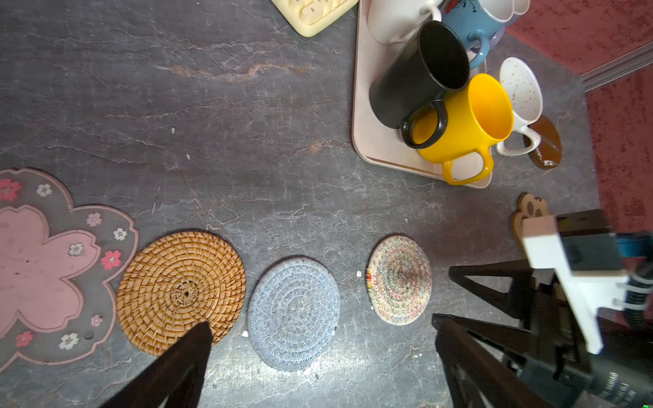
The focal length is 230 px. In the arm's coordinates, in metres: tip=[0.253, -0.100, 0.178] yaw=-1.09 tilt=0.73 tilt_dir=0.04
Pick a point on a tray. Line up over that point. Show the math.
Tray: at (379, 146)
Spot straight below the gripper: (266, 281)
Error right in the image: about 0.151 m
Error up in the image: about 0.167 m
Image right, in the arm's axes = (cos(yaw), sin(yaw)) = (cos(-1.09), sin(-1.09)) = (0.462, -0.887)
Image up, in the arm's axes = (-sin(yaw), cos(yaw)) = (0.887, 0.462)
Move = error right * image right + error up * image up = 0.151 * (0.462, -0.887) + 0.167 * (0.887, 0.462) = (0.218, -0.057) m
Goal = tip + move = (0.253, -0.100) + (0.218, -0.057) = (0.471, -0.157) m
Length of the move = sqrt(0.218^2 + (-0.057)^2) = 0.225 m
Already lined up (within 0.02 m)? 0.225 >= 0.02, so no
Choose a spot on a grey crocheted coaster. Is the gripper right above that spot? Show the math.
Grey crocheted coaster: at (293, 310)
Spot straight below the gripper: (266, 281)
Error right in the image: about 0.031 m
Error up in the image: about -0.030 m
Image right, in the arm's axes = (cos(yaw), sin(yaw)) = (cos(-1.09), sin(-1.09)) = (0.462, -0.887)
Image up, in the arm's axes = (-sin(yaw), cos(yaw)) = (0.887, 0.462)
Move = error right * image right + error up * image up = 0.031 * (0.462, -0.887) + (-0.030) * (0.887, 0.462) = (-0.012, -0.041) m
Goal = tip + move = (0.253, -0.100) + (-0.012, -0.041) = (0.241, -0.141) m
Length of the move = sqrt((-0.012)^2 + (-0.041)^2) = 0.043 m
Lined up (within 0.02 m)? 0.043 >= 0.02, so no
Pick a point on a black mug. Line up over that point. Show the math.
Black mug: at (425, 78)
Spot straight below the gripper: (266, 281)
Error right in the image: about 0.149 m
Error up in the image: about 0.204 m
Image right, in the arm's axes = (cos(yaw), sin(yaw)) = (cos(-1.09), sin(-1.09)) = (0.462, -0.887)
Image up, in the arm's axes = (-sin(yaw), cos(yaw)) = (0.887, 0.462)
Move = error right * image right + error up * image up = 0.149 * (0.462, -0.887) + 0.204 * (0.887, 0.462) = (0.250, -0.038) m
Goal = tip + move = (0.253, -0.100) + (0.250, -0.038) = (0.503, -0.138) m
Length of the move = sqrt(0.250^2 + (-0.038)^2) = 0.253 m
Already lined up (within 0.02 m)? 0.253 >= 0.02, so no
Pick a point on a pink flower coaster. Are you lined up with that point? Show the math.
Pink flower coaster: at (66, 248)
Spot straight below the gripper: (266, 281)
Error right in the image: about -0.168 m
Error up in the image: about 0.034 m
Image right, in the arm's axes = (cos(yaw), sin(yaw)) = (cos(-1.09), sin(-1.09)) = (0.462, -0.887)
Image up, in the arm's axes = (-sin(yaw), cos(yaw)) = (0.887, 0.462)
Move = error right * image right + error up * image up = -0.168 * (0.462, -0.887) + 0.034 * (0.887, 0.462) = (-0.047, 0.165) m
Goal = tip + move = (0.253, -0.100) + (-0.047, 0.165) = (0.206, 0.065) m
Length of the move = sqrt((-0.047)^2 + 0.165^2) = 0.172 m
Lined up (within 0.02 m)? 0.172 >= 0.02, so no
